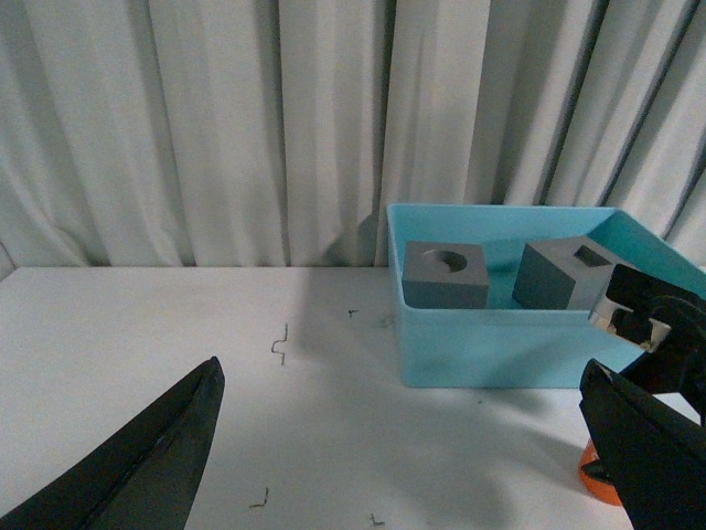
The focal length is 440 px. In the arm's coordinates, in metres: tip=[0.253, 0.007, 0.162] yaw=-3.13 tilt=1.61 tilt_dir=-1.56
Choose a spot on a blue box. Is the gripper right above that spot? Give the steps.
Blue box: pixel (503, 345)
Spot straight below the gripper: below the image
Gap right in the image ≈ 0.135 m
Gap up in the image ≈ 0.243 m
Image right, in the arm's axes = (cos(yaw), sin(yaw)) = (cos(-3.13), sin(-3.13)) = (-1.000, -0.012)
Image up, in the arm's axes = (-sin(yaw), cos(yaw)) = (0.012, -1.000)
Move = gap right * image right + gap up * image up = 0.135 * (-1.000, -0.012) + 0.243 * (0.012, -1.000) = (-0.132, -0.245) m
Target = tip + move = (0.253, 0.007) + (-0.132, -0.245) = (0.121, -0.238) m
Distance to move = sqrt((-0.132)^2 + (-0.245)^2) = 0.278 m
Lined up (within 0.02 m)? 0.278 >= 0.02, so no
